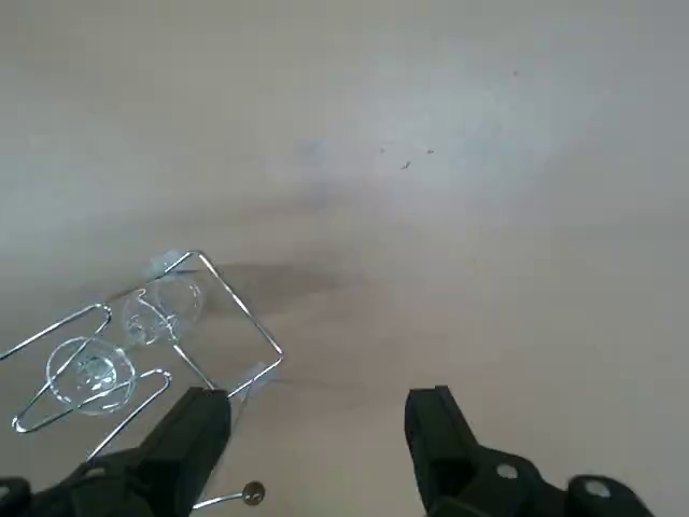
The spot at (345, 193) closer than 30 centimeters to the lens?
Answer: no
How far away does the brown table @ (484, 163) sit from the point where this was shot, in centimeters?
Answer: 53.9
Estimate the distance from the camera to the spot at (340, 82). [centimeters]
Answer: 51.7
